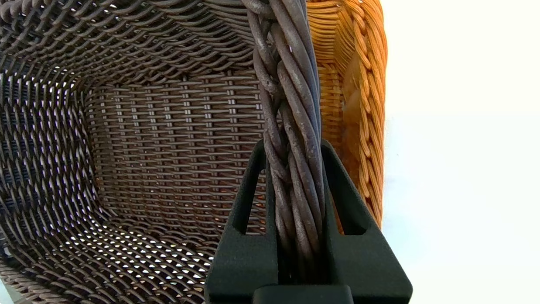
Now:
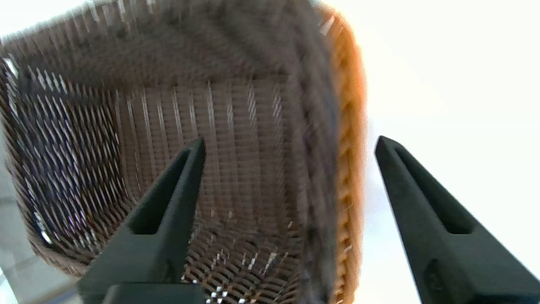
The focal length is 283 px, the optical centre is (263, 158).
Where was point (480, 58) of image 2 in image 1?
[485, 33]
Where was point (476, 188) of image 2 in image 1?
[480, 157]
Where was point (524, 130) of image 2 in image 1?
[525, 100]
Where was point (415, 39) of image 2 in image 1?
[423, 17]
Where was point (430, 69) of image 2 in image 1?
[437, 45]
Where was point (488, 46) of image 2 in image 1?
[493, 21]
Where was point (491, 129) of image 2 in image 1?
[494, 100]
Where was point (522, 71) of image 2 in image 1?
[524, 44]
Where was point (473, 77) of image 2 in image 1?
[478, 51]
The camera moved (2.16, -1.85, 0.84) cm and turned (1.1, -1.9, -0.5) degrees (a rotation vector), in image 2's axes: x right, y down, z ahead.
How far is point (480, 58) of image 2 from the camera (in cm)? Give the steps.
In image 1: (485, 33)
Lens distortion: small
Corrected for the turn = (485, 33) rotated by (-1.1, 1.9, 0.5) degrees = (500, 38)
Disparity in x = 500 - 480 = 20 px
Pixels from centre = 500 - 263 = 237 px
Depth = (focal length * move right - pixels from centre * move ahead) / disparity = (283 * 2.16 - 237 * 0.84) / 20 = (611.28 - 199.08) / 20 = 412.2 / 20 = 20.6 cm
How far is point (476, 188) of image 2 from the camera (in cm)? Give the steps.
In image 1: (480, 157)
Lens distortion: small
Corrected for the turn = (480, 157) rotated by (-1.1, 1.9, 0.5) degrees = (495, 164)
Disparity in y = 164 - 188 = -24 px
Pixels from centre = 164 - 158 = 6 px
Depth = (focal length * move down - pixels from centre * move ahead) / disparity = (283 * (-1.85) - 6 * 0.84) / (-24) = (-523.55 - 5.04) / (-24) = -528.59 / (-24) = 22.0 cm
